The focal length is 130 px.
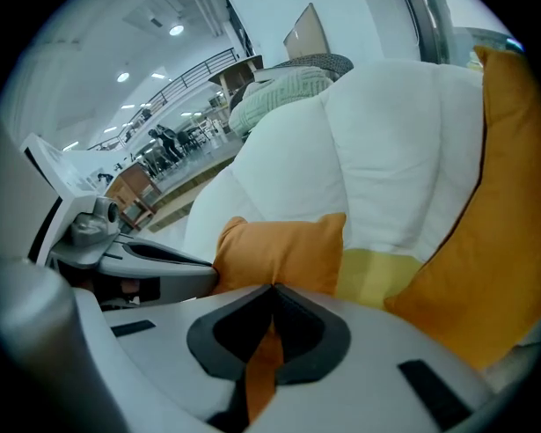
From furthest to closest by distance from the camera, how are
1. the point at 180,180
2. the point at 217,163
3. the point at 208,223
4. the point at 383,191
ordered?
the point at 180,180 → the point at 217,163 → the point at 208,223 → the point at 383,191

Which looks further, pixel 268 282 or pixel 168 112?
pixel 168 112

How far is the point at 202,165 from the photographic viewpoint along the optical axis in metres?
1.383

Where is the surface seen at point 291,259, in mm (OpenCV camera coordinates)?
(19, 39, 116)

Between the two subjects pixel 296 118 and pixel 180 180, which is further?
pixel 180 180

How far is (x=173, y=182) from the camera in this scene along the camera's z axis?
59.04 inches

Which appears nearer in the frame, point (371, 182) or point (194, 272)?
point (194, 272)

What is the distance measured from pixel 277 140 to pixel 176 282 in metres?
0.275

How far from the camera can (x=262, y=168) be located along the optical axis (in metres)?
0.262

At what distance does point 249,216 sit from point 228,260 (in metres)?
0.147

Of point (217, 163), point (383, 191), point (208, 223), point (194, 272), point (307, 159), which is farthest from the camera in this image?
point (217, 163)

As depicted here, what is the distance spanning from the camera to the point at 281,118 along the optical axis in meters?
0.246

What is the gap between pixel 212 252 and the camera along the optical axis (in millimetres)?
248

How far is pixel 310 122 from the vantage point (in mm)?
221

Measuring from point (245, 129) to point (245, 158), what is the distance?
9.12 inches

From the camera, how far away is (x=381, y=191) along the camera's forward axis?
18.0cm

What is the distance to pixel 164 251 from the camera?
0.112 meters

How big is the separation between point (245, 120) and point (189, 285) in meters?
0.469

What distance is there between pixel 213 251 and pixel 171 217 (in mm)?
1238

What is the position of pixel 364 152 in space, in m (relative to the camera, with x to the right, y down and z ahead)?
(0.157, -0.107, 0.180)

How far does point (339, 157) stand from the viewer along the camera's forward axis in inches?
8.51

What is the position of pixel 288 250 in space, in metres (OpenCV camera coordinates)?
(0.017, 0.031, 0.118)

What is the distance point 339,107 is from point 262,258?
0.285m
